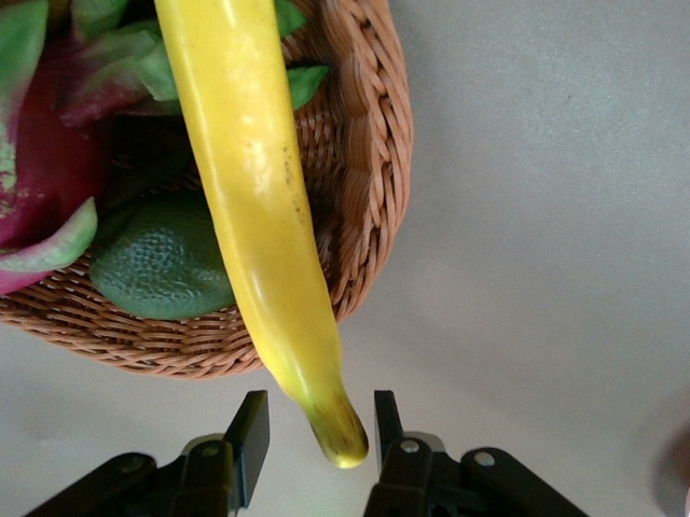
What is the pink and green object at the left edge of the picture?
A dragon fruit
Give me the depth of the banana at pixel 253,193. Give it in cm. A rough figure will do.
14 cm
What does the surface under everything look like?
A plain light grey surface
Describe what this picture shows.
A long yellow banana hangs over the edge of a wicker basket holding a green avocado and a pink dragon fruit, with its tip between two black gripper fingers.
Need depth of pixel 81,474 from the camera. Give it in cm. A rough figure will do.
39 cm
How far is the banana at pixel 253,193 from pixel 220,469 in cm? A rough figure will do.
8 cm
